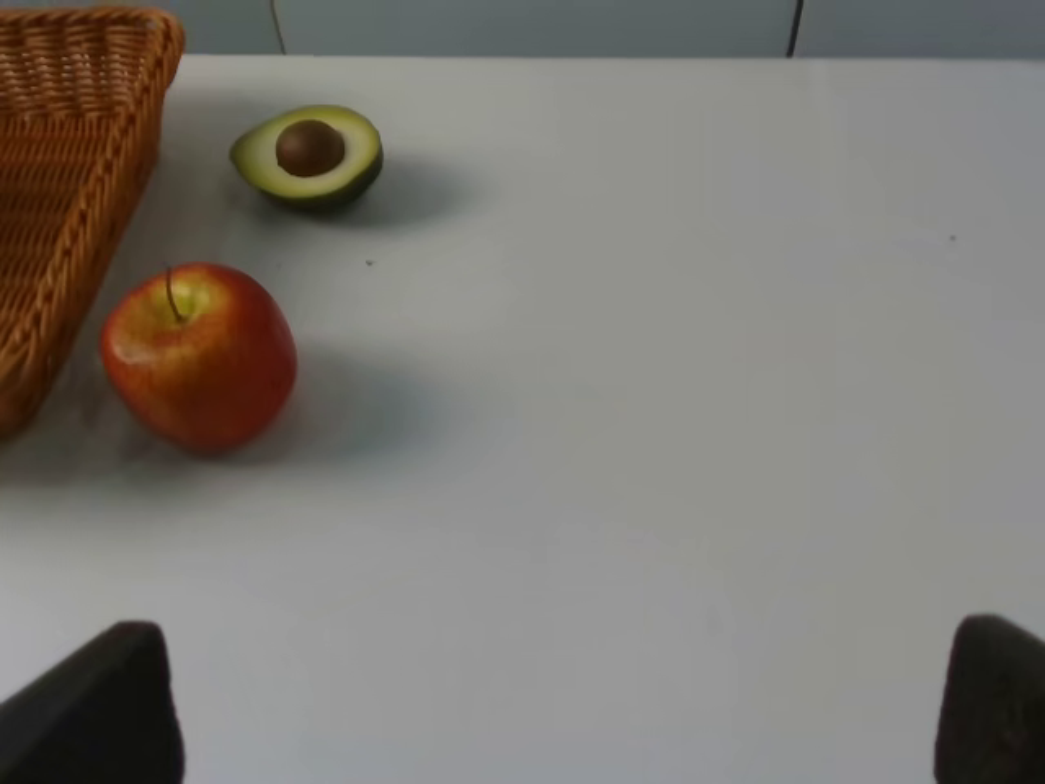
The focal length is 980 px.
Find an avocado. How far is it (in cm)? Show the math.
Position in the image: (307, 155)
Opposite edges: (234, 164), (381, 149)
Apparent size = sqrt((381 - 234)**2 + (164 - 149)**2) = 148 px
Real size ~ 8.2 cm
Depth = focal length * real size / apparent size = 980 * 8.2 / 148 = 54.3 cm
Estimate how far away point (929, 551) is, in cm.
42.1
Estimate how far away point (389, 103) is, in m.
0.622
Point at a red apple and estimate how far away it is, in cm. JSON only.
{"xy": [201, 358], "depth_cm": 41.3}
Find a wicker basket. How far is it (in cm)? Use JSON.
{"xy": [66, 182], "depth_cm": 56.6}
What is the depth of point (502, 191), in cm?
56.9
